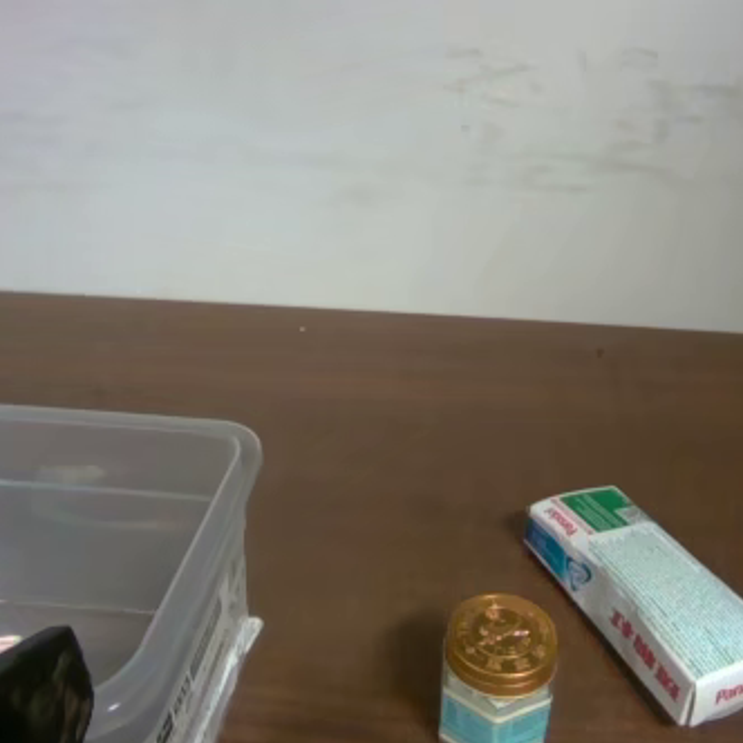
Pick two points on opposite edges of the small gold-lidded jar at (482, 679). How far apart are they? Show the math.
Physical size: about 3.6 cm
Edges: (444, 677), (549, 683)
Size in the image = sqrt((549 - 444)^2 + (683 - 677)^2) = 105 px
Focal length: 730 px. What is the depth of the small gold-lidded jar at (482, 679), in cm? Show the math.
Distance = focal length * physical size / size in the image = 730 * 3.6 / 105 = 25.0 cm
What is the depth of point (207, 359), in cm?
53.8
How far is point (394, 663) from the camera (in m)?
0.304
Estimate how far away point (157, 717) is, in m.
0.191
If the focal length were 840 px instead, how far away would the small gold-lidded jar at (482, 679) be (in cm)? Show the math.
Distance = focal length * physical size / size in the image = 840 * 3.6 / 105 = 28.8 cm
